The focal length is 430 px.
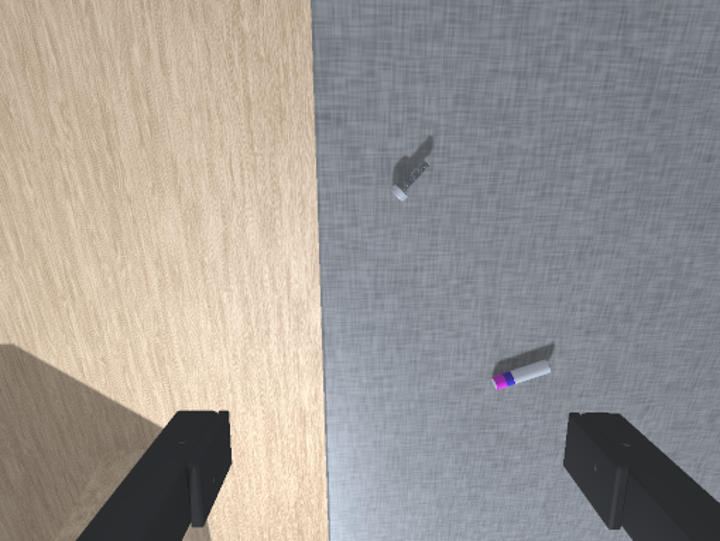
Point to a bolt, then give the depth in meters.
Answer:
[408,181], 0.270 meters

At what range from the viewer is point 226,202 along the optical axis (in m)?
1.077

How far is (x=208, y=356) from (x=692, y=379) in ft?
3.756

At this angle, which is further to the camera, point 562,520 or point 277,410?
point 277,410

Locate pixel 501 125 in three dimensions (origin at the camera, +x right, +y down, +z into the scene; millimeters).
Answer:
(88, -91, 270)

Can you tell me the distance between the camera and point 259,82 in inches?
38.50

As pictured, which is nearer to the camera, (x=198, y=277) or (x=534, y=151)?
(x=534, y=151)

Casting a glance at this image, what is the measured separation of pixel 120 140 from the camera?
99.9 centimetres

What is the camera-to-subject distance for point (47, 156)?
997 mm

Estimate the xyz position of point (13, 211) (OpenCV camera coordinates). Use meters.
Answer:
(-0.831, -0.142, 1.038)

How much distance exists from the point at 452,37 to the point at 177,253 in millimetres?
1019

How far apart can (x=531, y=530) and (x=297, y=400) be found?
3.247 ft

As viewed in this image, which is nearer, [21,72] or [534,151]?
[534,151]

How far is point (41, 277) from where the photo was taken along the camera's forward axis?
3.637 ft

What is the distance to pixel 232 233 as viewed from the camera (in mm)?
1110

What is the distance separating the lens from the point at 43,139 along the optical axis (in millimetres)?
982

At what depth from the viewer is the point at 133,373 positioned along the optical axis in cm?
124.5

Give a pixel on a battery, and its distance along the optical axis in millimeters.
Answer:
[521, 375], 337 millimeters

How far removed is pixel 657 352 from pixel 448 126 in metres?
0.258
